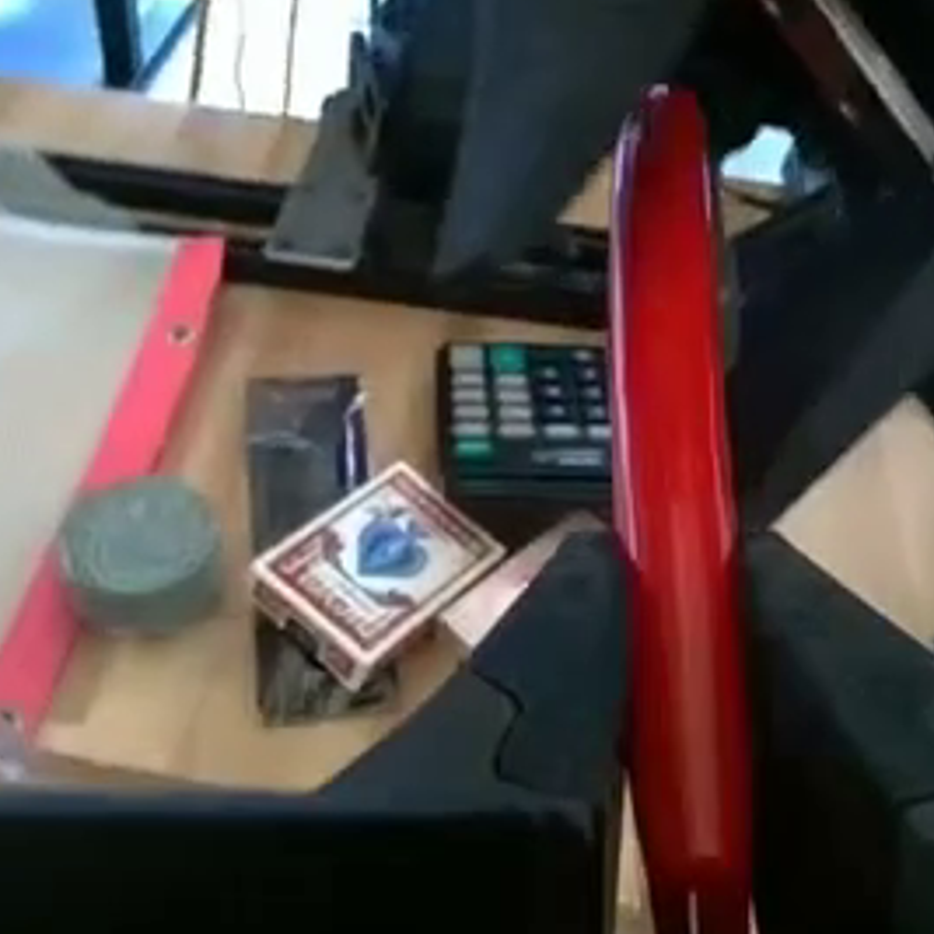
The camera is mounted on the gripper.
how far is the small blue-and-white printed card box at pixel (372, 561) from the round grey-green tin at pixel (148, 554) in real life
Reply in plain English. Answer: Roughly 92 mm.
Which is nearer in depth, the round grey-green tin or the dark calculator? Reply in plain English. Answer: The round grey-green tin sits closer.
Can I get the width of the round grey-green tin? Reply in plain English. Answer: 65 mm
